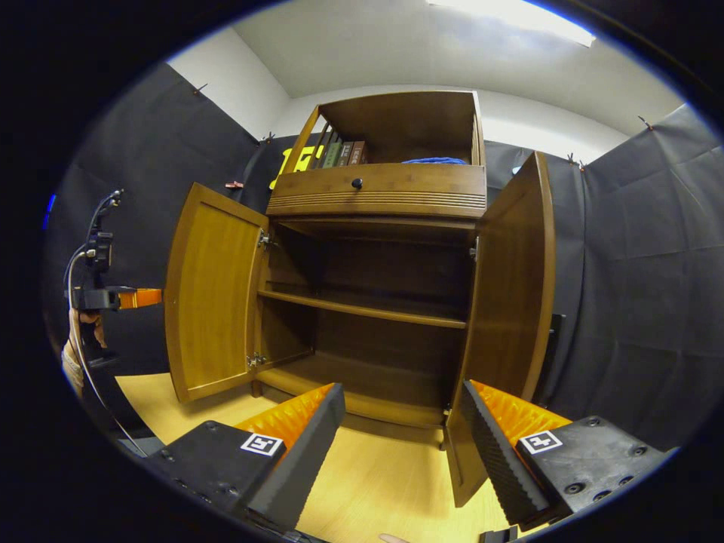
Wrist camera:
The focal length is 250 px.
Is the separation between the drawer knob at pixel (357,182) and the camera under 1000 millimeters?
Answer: yes
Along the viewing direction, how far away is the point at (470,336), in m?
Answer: I'd say 0.411 meters.
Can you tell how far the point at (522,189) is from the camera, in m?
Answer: The camera is 0.213 meters from the point at (522,189).
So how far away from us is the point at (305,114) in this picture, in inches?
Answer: 69.7 inches from the camera.
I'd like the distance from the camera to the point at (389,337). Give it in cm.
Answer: Depth: 86.2 centimeters.
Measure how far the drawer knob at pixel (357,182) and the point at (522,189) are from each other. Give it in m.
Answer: About 0.391 meters, straight-line.
